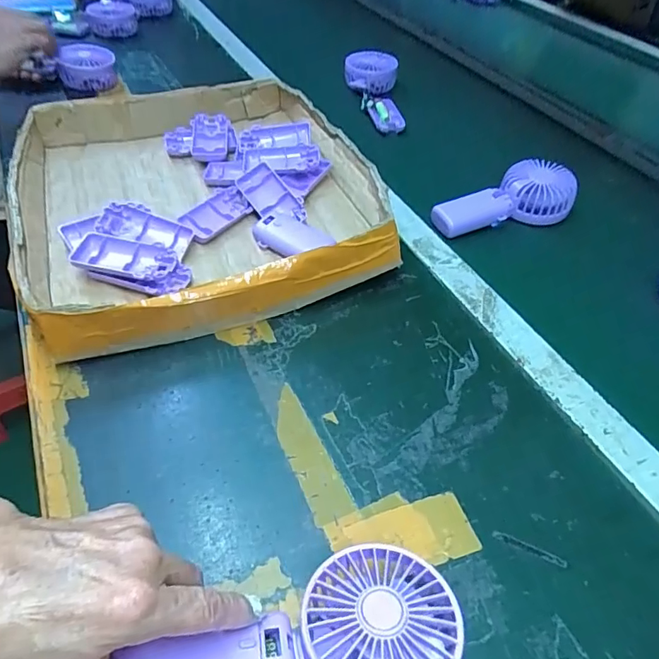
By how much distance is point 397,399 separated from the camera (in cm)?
42.1

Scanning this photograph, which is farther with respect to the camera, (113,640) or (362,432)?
(362,432)

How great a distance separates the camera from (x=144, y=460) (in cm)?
37.2

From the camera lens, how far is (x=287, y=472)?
1.217 feet

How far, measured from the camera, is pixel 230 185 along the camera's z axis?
0.593 m

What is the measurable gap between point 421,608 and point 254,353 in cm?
25.2

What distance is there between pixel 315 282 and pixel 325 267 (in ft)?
0.058

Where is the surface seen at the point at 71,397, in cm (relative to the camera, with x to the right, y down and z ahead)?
(-21.3, 5.6, 40.6)

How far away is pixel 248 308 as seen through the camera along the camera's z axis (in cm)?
45.0

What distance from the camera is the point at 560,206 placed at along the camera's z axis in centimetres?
60.3

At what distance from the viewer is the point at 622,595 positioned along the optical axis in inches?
12.91

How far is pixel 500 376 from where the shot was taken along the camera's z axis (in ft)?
1.461

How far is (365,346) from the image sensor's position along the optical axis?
0.461m

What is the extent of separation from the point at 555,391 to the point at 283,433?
0.790ft

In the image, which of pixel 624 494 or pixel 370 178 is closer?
pixel 624 494

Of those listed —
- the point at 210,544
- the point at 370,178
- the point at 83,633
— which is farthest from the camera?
the point at 370,178

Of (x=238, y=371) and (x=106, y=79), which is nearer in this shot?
(x=238, y=371)

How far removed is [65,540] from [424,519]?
23.3 centimetres

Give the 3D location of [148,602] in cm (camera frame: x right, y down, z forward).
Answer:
(-7.7, 11.6, 20.9)

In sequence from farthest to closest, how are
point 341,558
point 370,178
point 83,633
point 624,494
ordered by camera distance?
point 370,178 > point 624,494 > point 341,558 > point 83,633

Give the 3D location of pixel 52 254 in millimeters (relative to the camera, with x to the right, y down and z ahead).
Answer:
(-289, -78, 511)

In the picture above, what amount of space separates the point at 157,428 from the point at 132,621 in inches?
7.89

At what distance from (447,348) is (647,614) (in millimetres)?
241
